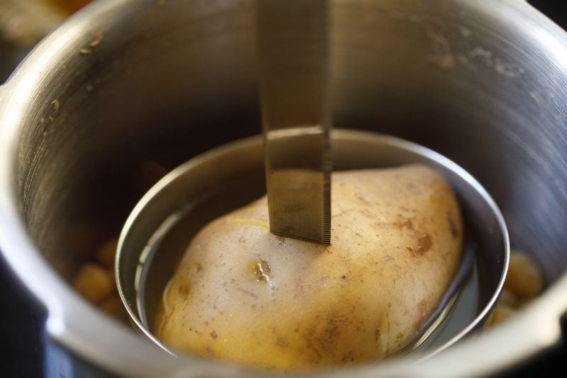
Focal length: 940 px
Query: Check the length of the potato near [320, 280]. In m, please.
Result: 0.101 m
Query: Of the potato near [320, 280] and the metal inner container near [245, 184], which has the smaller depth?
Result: the potato
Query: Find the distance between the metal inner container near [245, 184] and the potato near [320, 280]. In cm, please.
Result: 9.0 cm
